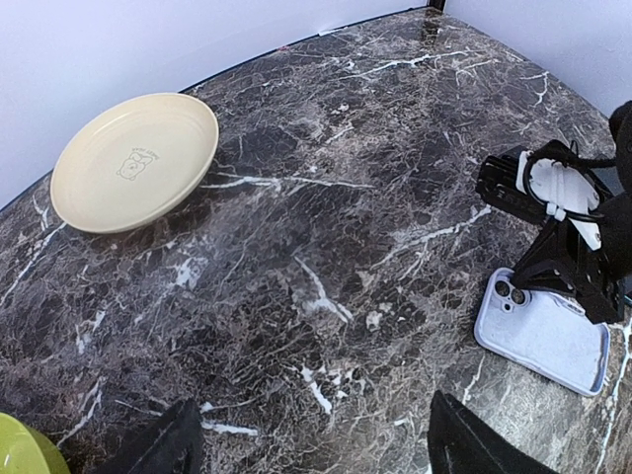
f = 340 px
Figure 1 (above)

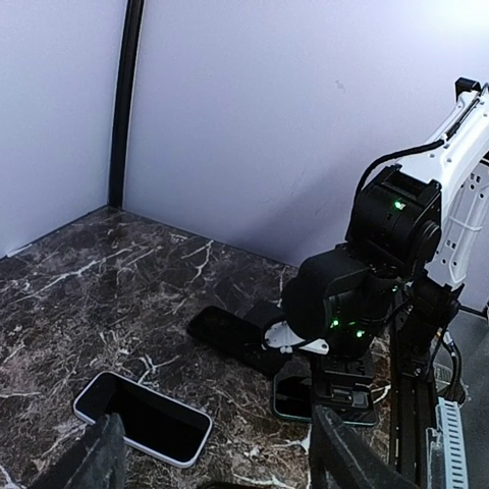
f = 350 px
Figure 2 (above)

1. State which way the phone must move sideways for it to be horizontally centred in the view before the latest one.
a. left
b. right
a.
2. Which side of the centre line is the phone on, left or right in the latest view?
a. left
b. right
a.
